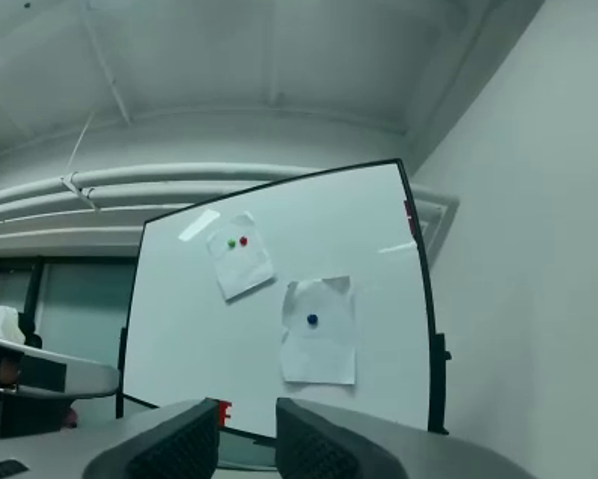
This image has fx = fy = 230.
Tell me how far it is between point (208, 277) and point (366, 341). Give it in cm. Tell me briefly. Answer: Straight-line distance, point (208, 277) to point (366, 341): 58 cm.
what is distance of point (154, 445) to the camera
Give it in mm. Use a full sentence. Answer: In camera coordinates, point (154, 445) has a depth of 43 mm.
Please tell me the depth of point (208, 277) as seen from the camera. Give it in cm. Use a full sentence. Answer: The depth of point (208, 277) is 79 cm.
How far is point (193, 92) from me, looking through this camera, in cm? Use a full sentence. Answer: From the lens, point (193, 92) is about 192 cm away.
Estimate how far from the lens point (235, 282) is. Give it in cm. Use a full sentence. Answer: In this image, the depth of point (235, 282) is roughly 75 cm.
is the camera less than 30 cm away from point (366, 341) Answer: no
